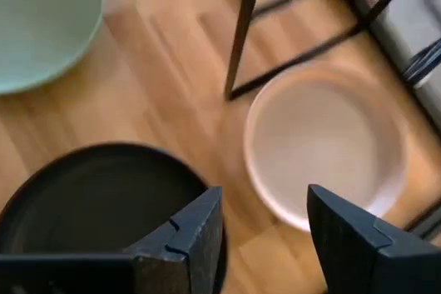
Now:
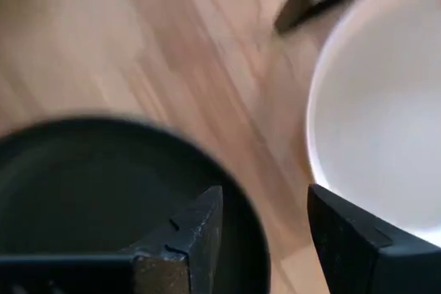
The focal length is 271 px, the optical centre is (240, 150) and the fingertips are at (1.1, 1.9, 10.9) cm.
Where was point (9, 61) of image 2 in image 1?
[64, 116]
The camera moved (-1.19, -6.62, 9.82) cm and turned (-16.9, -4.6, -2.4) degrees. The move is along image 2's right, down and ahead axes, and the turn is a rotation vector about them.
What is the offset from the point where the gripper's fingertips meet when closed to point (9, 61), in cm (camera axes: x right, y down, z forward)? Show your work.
Same point in image 1: (64, 116)
Lens distortion: small
Corrected for the turn = (64, 116) rotated by (16.9, 4.6, 2.4) degrees = (83, 26)
Shift in x = 83 − 9 = 74 px
Pixels from centre = 83 − 240 = -157 px
Depth = (focal length × move right − pixels from centre × move ahead) / shift = (271 × (-1.19) − (-157) × 9.82) / 74 = (-322.49 − (-1541.74)) / 74 = 1219.25 / 74 = 16.5 cm
Right of the camera ≈ -14.3 cm
Down from the camera ≈ -5.5 cm
From the fingertips = (right, down, depth) − fingertips = (-14.3, -5.5, 16.5) − (1.1, 1.9, 10.9) = (-15.4, -7.4, 5.6) cm
Between the fingers? no
